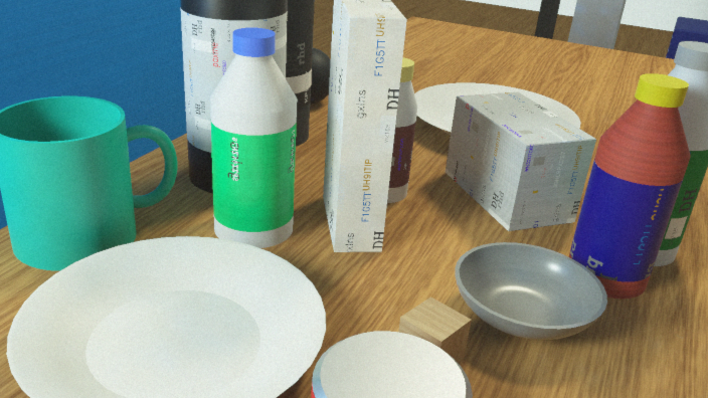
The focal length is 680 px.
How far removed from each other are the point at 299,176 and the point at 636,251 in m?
0.30

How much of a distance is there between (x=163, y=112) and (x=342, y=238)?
70.4 cm

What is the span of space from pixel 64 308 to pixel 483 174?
1.183 ft

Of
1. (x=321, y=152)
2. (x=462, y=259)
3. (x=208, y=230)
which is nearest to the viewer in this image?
(x=462, y=259)

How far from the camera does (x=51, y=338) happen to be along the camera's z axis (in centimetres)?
39.8

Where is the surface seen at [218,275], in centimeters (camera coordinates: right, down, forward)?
(-9.5, 5.4, 47.2)

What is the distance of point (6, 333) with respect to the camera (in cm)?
41.7

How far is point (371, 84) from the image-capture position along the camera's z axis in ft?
1.53

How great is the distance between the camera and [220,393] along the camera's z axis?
1.241ft

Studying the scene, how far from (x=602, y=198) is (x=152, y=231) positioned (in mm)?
340

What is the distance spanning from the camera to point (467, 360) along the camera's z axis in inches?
16.88

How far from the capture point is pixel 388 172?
0.50 meters

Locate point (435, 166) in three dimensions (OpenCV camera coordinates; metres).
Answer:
(0.082, -0.033, 0.684)

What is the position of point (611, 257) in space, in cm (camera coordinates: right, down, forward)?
(18.3, 4.2, 48.8)

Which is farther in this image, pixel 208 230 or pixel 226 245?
pixel 208 230

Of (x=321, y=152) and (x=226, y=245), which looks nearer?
(x=226, y=245)

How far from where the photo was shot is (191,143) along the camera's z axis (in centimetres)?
59.3

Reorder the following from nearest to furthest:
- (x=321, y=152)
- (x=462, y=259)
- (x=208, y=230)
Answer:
1. (x=462, y=259)
2. (x=208, y=230)
3. (x=321, y=152)

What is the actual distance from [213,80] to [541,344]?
1.055 ft

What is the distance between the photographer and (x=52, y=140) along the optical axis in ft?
1.70

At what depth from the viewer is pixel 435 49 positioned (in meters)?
1.07

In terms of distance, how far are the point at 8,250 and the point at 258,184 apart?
19.4 centimetres
